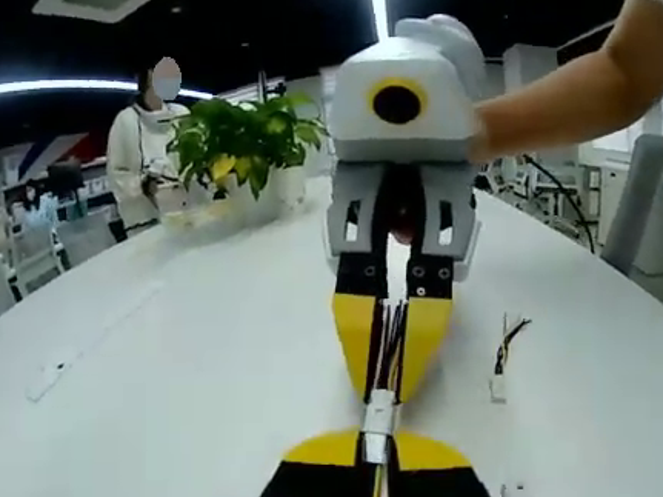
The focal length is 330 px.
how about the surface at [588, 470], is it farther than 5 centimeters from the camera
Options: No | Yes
Yes

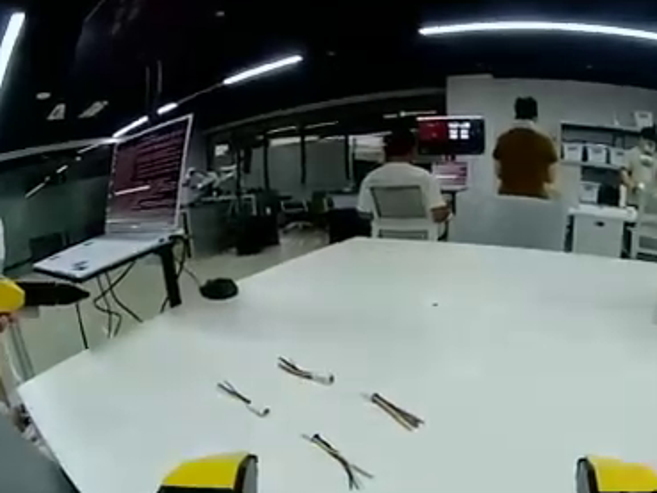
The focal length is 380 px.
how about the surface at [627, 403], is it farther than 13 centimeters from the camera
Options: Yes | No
Yes

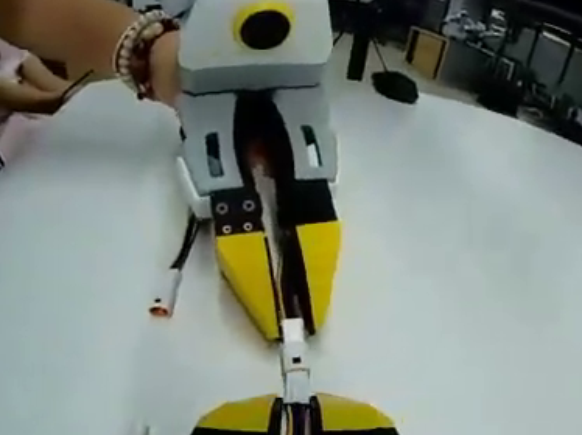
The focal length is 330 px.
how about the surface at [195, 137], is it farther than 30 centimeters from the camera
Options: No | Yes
No

